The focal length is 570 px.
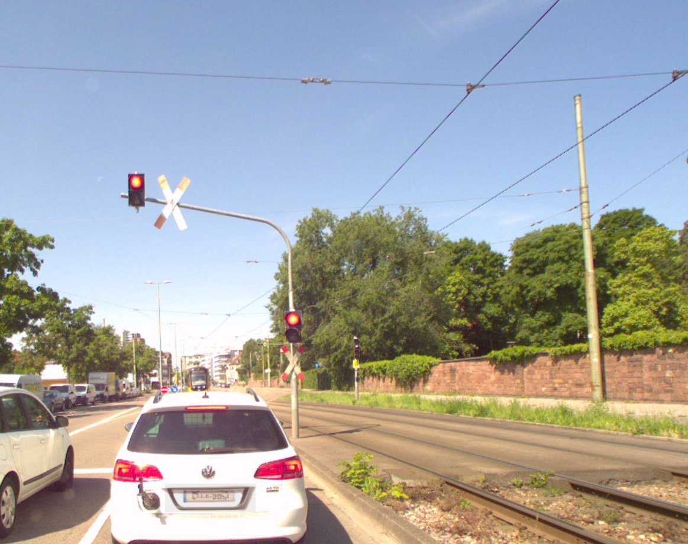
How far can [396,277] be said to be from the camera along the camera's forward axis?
59541 mm

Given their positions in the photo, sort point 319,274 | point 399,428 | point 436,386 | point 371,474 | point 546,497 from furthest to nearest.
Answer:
point 319,274
point 436,386
point 399,428
point 371,474
point 546,497

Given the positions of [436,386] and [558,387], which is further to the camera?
[436,386]

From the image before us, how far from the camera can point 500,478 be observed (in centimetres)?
838

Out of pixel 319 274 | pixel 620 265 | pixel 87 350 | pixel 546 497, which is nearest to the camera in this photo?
pixel 546 497

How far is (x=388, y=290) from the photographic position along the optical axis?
54.0 meters

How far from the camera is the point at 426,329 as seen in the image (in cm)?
5749

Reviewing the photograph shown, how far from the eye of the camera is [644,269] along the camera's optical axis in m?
82.8

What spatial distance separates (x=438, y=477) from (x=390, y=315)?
1777 inches

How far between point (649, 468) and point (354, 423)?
955 centimetres

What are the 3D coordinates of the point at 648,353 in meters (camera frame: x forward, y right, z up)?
(21.59, 9.38, -2.85)

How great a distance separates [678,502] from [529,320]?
8249 cm

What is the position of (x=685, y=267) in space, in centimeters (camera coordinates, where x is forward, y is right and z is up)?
(8883, 4155, -73)

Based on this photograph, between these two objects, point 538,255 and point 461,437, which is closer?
point 461,437

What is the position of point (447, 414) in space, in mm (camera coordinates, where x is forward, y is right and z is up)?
(20350, 3290, -4763)

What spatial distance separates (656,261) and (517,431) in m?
76.5

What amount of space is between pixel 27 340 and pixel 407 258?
37846mm

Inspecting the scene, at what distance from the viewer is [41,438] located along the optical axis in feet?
20.1

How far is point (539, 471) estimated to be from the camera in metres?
8.55

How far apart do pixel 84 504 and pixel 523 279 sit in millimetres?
86472

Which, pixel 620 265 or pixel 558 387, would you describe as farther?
pixel 620 265

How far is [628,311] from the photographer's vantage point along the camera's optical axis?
78153mm

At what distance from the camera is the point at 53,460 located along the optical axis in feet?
21.6
